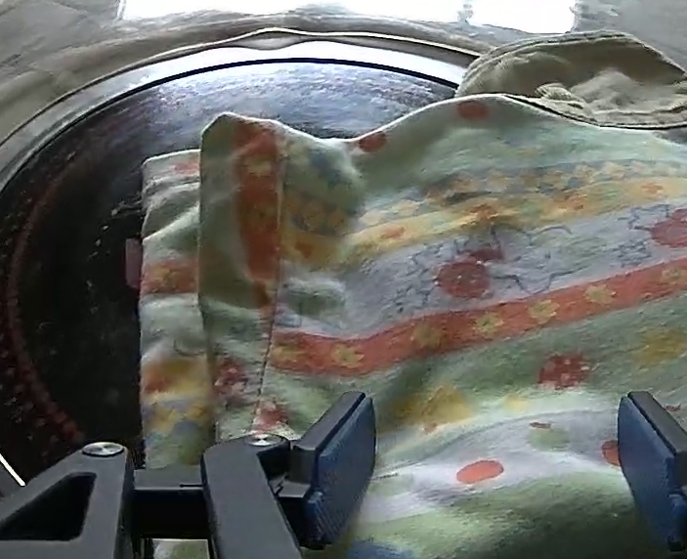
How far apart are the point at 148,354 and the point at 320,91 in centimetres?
14.5

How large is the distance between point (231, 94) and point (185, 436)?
6.29 inches

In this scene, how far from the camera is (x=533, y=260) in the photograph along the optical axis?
0.199m

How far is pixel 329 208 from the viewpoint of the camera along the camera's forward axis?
21.6 cm

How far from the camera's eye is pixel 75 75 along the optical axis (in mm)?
295

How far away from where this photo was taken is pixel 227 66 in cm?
30.1

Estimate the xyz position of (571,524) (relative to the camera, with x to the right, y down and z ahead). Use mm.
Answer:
(44, 50, 137)

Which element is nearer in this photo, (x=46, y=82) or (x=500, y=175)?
(x=500, y=175)

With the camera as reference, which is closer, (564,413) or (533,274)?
(564,413)

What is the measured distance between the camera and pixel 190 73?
297 mm

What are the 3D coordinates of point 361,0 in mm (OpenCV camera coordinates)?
(5, -142, 354)

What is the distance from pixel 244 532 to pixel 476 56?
0.905 feet

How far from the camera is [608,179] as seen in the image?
220mm

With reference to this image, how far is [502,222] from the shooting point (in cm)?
20.9

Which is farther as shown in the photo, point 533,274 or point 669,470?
point 533,274

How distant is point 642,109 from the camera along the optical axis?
25.9 centimetres

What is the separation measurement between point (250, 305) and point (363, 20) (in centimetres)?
19.8

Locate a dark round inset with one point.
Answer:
(33,233)

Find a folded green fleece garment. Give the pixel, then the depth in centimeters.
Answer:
[542,288], 19.1 centimeters
